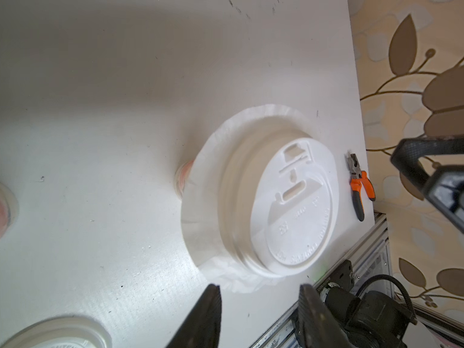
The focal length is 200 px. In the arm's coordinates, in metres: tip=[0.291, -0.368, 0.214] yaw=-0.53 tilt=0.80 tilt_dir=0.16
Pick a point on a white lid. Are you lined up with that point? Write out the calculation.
White lid: pixel (294, 212)
Spot straight below the gripper: (232, 274)
Offset right in the image ≈ 0.036 m
Offset up in the image ≈ 0.032 m
Image right, in the arm's axes = (cos(yaw), sin(yaw)) = (cos(-0.53), sin(-0.53)) = (0.863, -0.506)
Image up, in the arm's axes = (-sin(yaw), cos(yaw)) = (0.506, 0.863)
Move = offset right · image right + offset up · image up = 0.036 · (0.863, -0.506) + 0.032 · (0.506, 0.863) = (0.047, 0.009) m
Target = tip + move = (0.291, -0.368) + (0.047, 0.009) = (0.338, -0.359) m
Distance to move = √(0.047² + 0.009²) = 0.048 m
Lined up (within 0.02 m)? 0.048 ≥ 0.02, so no
